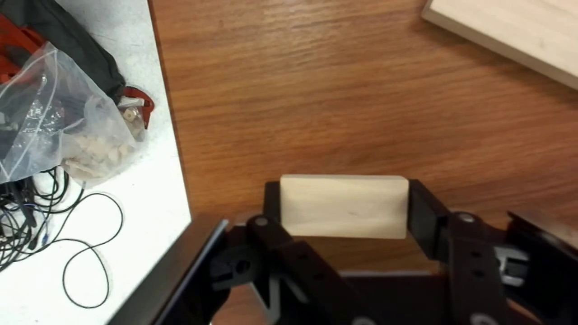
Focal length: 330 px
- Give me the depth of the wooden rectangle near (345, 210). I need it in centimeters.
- Maybe 16.1 centimeters.
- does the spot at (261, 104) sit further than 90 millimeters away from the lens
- Yes
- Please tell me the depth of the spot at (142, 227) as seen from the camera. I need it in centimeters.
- Maybe 102.1 centimeters.
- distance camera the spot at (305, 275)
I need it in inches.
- Maybe 3.4 inches.
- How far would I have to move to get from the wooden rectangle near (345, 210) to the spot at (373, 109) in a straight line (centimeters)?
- approx 5.5 centimeters
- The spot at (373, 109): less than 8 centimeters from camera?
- No
